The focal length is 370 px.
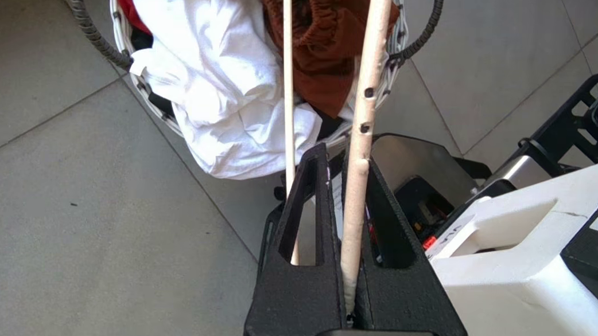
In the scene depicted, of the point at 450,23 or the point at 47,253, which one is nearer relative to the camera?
the point at 47,253

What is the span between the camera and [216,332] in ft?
2.617

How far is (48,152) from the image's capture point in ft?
2.200

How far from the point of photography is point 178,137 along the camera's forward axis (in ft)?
2.466

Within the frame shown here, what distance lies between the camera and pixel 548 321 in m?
0.240

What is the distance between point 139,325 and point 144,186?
10.97 inches

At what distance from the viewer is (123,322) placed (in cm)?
72.5

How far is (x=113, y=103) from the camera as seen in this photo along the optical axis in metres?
0.707

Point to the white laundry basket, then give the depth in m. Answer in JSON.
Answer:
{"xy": [120, 28], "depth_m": 0.411}

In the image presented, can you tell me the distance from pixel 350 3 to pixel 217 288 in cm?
63.4

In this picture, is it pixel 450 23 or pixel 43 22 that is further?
pixel 450 23

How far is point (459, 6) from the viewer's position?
0.999 metres

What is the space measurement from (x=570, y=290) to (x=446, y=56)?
0.880m

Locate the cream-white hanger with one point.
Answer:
(371, 75)

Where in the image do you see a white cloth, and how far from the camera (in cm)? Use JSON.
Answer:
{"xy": [221, 75], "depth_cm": 39.5}

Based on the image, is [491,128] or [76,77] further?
[491,128]

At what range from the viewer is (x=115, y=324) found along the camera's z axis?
2.365ft

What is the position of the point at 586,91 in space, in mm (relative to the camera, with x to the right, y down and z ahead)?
(427, -114, 549)

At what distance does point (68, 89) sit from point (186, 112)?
404 mm

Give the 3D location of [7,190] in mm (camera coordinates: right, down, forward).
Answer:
(-511, 39, 650)
